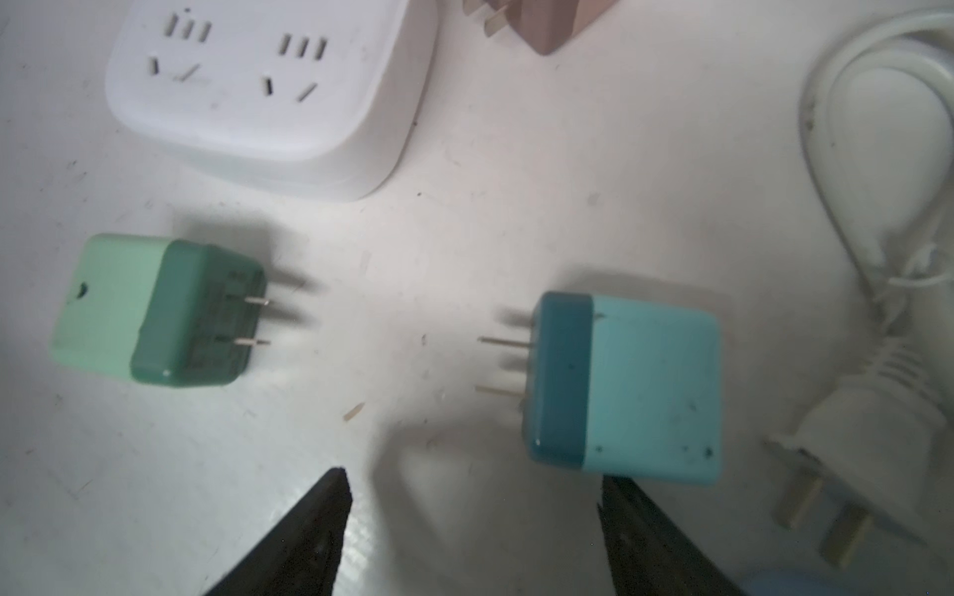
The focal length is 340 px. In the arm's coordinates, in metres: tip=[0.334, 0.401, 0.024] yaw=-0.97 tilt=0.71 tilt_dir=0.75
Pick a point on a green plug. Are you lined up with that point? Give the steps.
Green plug: pixel (154, 310)
Where the gripper would land if lowered vertically: (476, 472)
Error right in the picture ≈ -0.088 m
Error up in the picture ≈ 0.045 m
Picture right, in the arm's axes = (cos(yaw), sin(yaw)) = (cos(-0.97), sin(-0.97)) = (0.565, -0.825)
Picture up, in the arm's axes = (-sin(yaw), cos(yaw)) = (0.825, 0.565)
Move = error right · picture right + error up · picture up = -0.088 · (0.565, -0.825) + 0.045 · (0.825, 0.565) = (-0.013, 0.098) m
Goal = tip + move = (0.334, 0.401) + (-0.013, 0.098) = (0.321, 0.499) m
Distance to move = √((-0.013)² + 0.098²) = 0.099 m
Lined up (within 0.02 m)? 0.099 ≥ 0.02, so no
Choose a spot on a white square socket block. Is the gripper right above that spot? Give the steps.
White square socket block: pixel (258, 87)
Where the gripper would land if lowered vertically: (476, 472)
Error right in the picture ≈ -0.063 m
Error up in the picture ≈ 0.108 m
Picture right, in the arm's axes = (cos(yaw), sin(yaw)) = (cos(-0.97), sin(-0.97)) = (0.565, -0.825)
Picture up, in the arm's axes = (-sin(yaw), cos(yaw)) = (0.825, 0.565)
Move = error right · picture right + error up · picture up = -0.063 · (0.565, -0.825) + 0.108 · (0.825, 0.565) = (0.054, 0.113) m
Goal = tip + move = (0.334, 0.401) + (0.054, 0.113) = (0.388, 0.514) m
Distance to move = √(0.054² + 0.113²) = 0.125 m
Lined up (within 0.02 m)? 0.125 ≥ 0.02, so no
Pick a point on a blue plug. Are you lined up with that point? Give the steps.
Blue plug: pixel (624, 387)
Where the gripper would land if lowered vertically: (476, 472)
Error right in the picture ≈ 0.039 m
Error up in the picture ≈ 0.025 m
Picture right, in the arm's axes = (cos(yaw), sin(yaw)) = (cos(-0.97), sin(-0.97)) = (0.565, -0.825)
Picture up, in the arm's axes = (-sin(yaw), cos(yaw)) = (0.825, 0.565)
Move = error right · picture right + error up · picture up = 0.039 · (0.565, -0.825) + 0.025 · (0.825, 0.565) = (0.043, -0.018) m
Goal = tip + move = (0.334, 0.401) + (0.043, -0.018) = (0.377, 0.383) m
Distance to move = √(0.043² + (-0.018)²) = 0.047 m
Lined up (within 0.02 m)? 0.047 ≥ 0.02, so no
